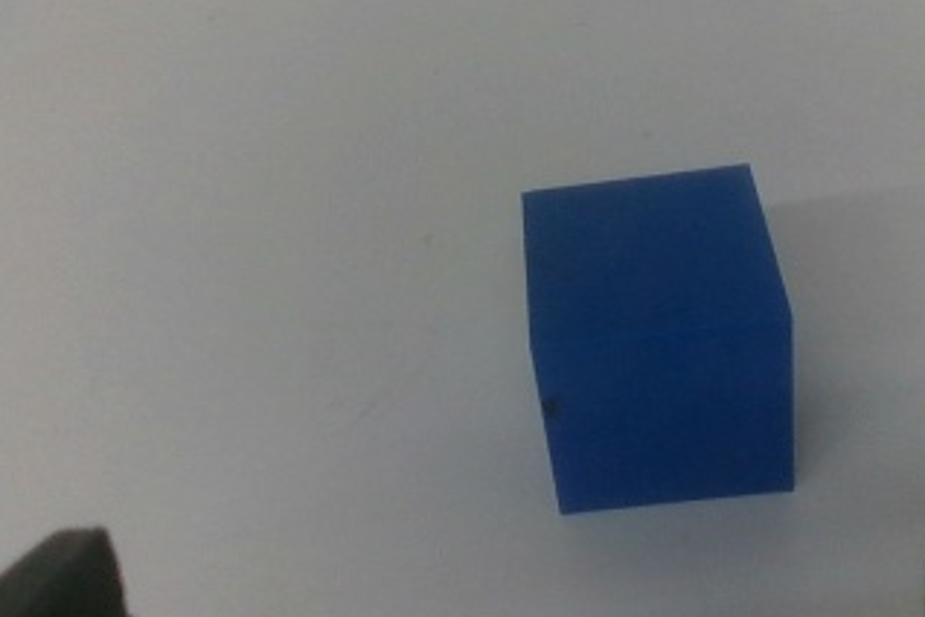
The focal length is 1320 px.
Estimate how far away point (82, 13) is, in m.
0.48
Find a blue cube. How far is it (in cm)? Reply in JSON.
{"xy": [661, 327], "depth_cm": 23.2}
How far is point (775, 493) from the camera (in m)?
0.27
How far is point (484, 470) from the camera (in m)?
0.28
